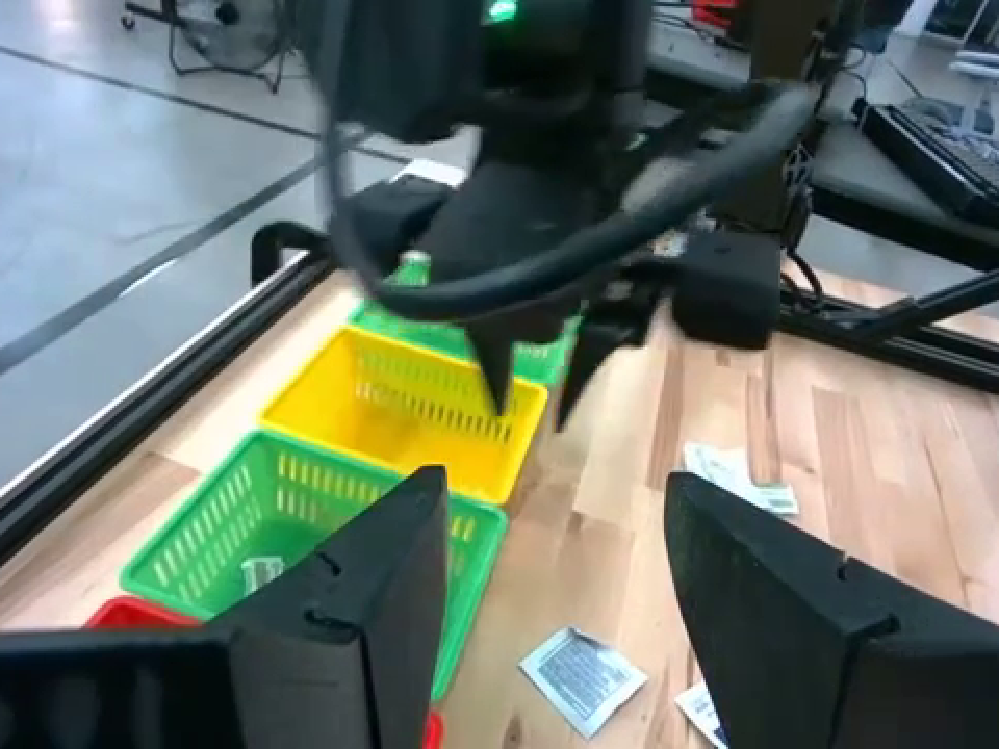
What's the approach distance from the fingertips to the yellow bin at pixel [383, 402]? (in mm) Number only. 362
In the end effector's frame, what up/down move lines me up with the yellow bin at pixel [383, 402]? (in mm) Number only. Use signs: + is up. -128
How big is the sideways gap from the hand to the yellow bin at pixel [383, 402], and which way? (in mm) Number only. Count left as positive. 99
